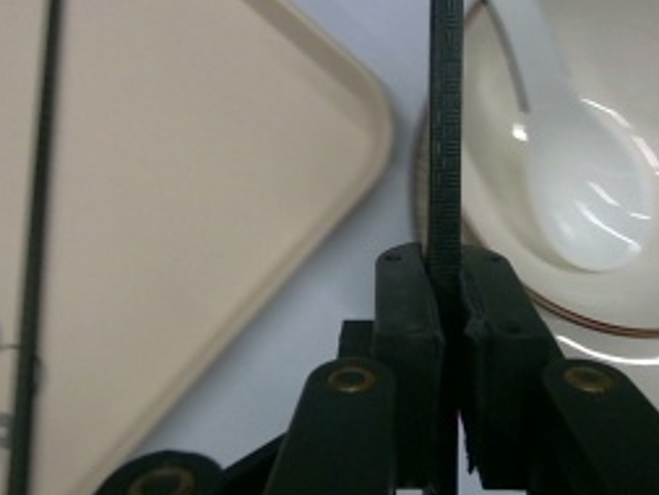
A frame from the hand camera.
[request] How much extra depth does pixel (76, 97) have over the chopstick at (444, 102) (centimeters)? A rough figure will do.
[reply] 14 cm
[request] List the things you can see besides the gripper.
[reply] A beige tray, two long dark sticks that look like chopsticks, and a pale bowl with a white spoon in it are in view.
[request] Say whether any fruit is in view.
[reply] No, no fruit is visible.
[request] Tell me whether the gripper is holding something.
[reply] Yes, something long and thin is held between its jaws.
